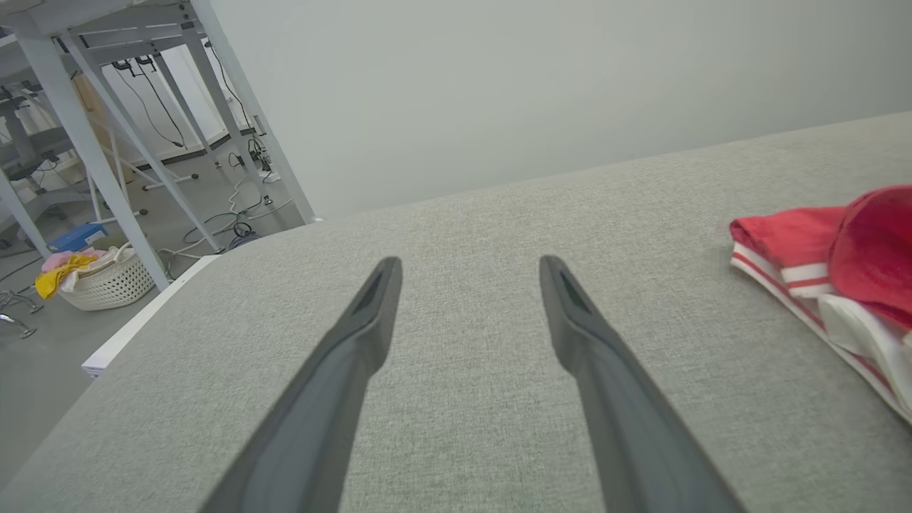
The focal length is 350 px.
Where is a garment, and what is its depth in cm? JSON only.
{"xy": [819, 241], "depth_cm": 19.4}
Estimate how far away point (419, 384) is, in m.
0.204
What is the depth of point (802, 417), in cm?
14.6
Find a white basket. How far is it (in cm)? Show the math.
Location: (106, 285)
Endpoints: (90, 263), (118, 307)
Apparent size = √((118 - 90)² + (307 - 263)²) = 52 px
True size ≈ 15.8 cm
Distance = focal length × true size / apparent size = 350 × 15.8 / 52 = 106.3 cm
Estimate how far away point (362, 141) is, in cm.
61.8
